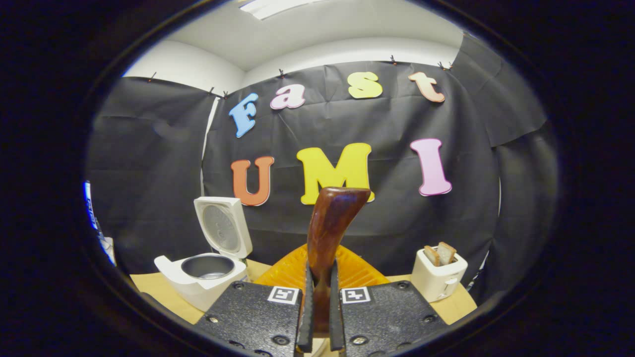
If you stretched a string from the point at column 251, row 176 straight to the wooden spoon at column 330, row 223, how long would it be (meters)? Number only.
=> 0.876
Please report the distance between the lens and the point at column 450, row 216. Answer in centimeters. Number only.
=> 56.5
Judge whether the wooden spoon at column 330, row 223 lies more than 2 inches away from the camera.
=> yes
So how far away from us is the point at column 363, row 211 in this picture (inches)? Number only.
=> 27.2
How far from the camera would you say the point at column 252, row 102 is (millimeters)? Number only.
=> 943
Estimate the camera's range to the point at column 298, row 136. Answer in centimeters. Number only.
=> 81.7
